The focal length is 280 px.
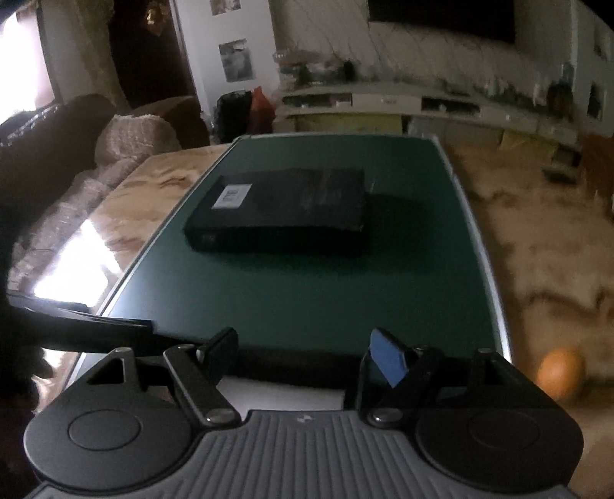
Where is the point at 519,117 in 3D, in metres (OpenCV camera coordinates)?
(1.443, -0.982, 1.326)

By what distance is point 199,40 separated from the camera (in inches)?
64.23

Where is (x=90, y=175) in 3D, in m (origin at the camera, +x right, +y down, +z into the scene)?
(-1.079, -0.447, 1.101)

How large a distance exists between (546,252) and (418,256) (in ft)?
0.835

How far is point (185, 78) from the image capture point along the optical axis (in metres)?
1.880

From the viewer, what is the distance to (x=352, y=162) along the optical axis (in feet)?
1.903

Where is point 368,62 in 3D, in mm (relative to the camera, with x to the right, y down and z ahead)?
(447, -1402, 1604)

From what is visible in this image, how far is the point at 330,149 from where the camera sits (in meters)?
0.633

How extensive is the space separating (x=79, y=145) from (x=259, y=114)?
4.034ft

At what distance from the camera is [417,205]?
0.452 metres

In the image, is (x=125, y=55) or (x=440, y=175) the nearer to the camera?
(x=440, y=175)

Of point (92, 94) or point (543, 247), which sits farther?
point (92, 94)

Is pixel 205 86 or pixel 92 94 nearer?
pixel 92 94

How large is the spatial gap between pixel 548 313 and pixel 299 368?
0.343 metres

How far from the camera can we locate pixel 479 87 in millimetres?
1435

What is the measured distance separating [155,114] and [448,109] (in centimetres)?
175.7

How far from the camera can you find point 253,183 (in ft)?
1.526

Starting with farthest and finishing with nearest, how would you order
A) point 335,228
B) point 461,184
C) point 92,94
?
point 92,94
point 461,184
point 335,228

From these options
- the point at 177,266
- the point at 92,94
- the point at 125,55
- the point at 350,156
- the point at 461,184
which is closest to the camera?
the point at 177,266

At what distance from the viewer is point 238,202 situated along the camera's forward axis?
42.8cm

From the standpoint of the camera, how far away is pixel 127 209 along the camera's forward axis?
2.002 ft

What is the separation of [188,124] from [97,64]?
1.482 m

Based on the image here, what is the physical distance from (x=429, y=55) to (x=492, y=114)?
595mm
